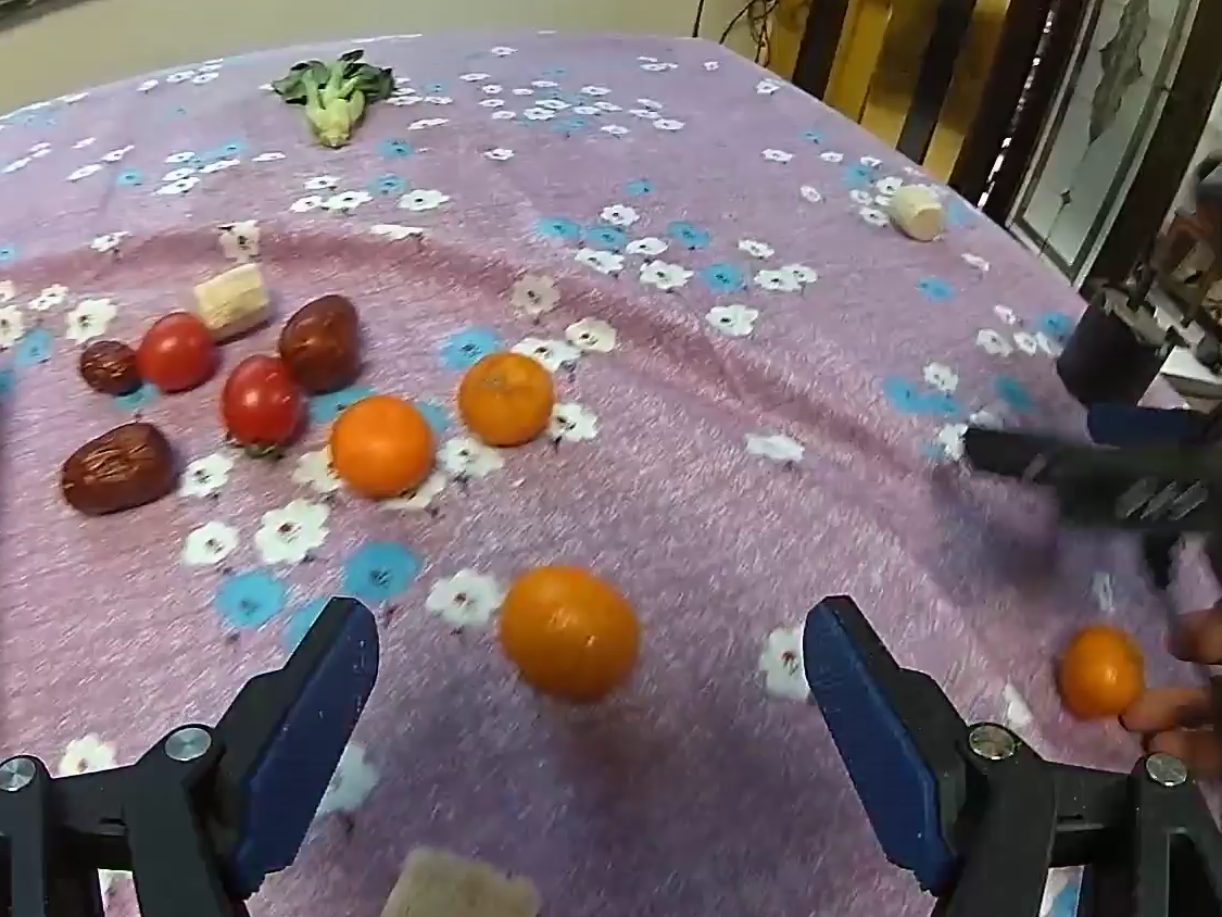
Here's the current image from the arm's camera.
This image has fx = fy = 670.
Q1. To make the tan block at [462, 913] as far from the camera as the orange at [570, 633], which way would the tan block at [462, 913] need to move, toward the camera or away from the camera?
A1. away from the camera

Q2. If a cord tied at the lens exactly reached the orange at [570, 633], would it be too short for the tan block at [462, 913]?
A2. no

